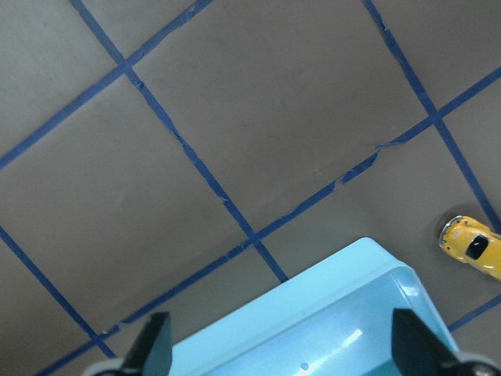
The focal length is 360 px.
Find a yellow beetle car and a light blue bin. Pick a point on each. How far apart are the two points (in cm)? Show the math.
Yellow beetle car: at (465, 239), depth ≈ 39.1 cm
Light blue bin: at (321, 324), depth ≈ 44.4 cm
Gap in the image plane ≈ 18.5 cm
Depth gap = 44.4 − 39.1 = 5.3 cm
Distance = √(gap in the image plane² + depth gap²) = √(18.5² + 5.3²) = 19.2 cm
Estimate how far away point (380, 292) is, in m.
0.434
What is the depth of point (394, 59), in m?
0.377
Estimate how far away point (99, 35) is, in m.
0.378
